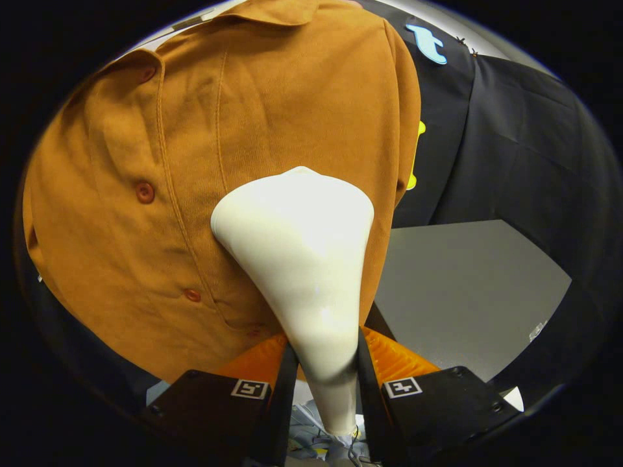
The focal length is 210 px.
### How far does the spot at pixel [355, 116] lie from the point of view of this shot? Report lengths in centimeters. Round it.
I'd estimate 12 centimeters.

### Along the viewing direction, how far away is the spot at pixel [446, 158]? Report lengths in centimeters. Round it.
I'd say 75 centimeters.

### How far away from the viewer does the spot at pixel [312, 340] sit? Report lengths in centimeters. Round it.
Maybe 10 centimeters.

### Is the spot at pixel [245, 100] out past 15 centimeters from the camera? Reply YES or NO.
NO

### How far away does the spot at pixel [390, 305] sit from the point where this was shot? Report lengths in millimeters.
Around 220 millimeters.

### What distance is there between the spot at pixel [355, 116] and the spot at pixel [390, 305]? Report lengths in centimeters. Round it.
22 centimeters

